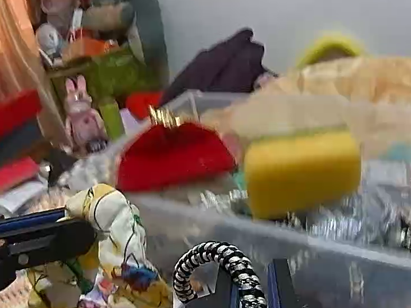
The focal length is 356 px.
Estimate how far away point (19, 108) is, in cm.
101.8
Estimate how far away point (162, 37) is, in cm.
168.5
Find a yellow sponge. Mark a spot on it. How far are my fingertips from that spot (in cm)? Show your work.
Where the fingertips would meet: at (250, 282), depth ≈ 12.9 cm
Yellow sponge: at (301, 172), depth ≈ 18.4 cm
Forward = object depth − fingertip depth = 18.4 − 12.9 = 5.5 cm
Right of the fingertips ≈ 2.7 cm
Down from the fingertips ≈ -4.3 cm
Straight-line distance = √(forward² + right² + down²) = √(5.5² + 2.7² + (-4.3)²) = 7.5 cm
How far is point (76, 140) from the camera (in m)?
1.116
